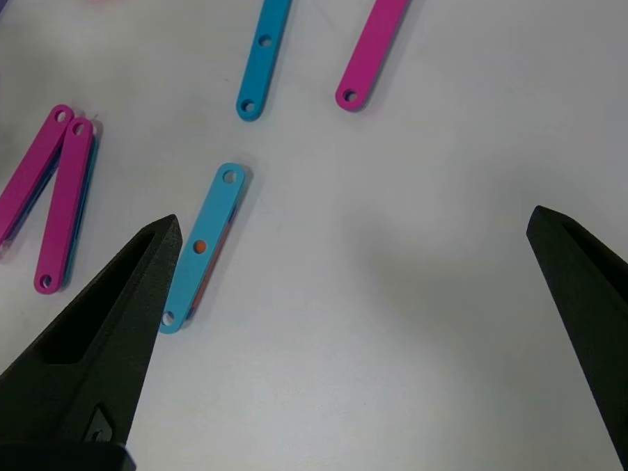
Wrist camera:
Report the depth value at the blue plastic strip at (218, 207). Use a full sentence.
The scene depth at the blue plastic strip at (218, 207) is 298 mm.
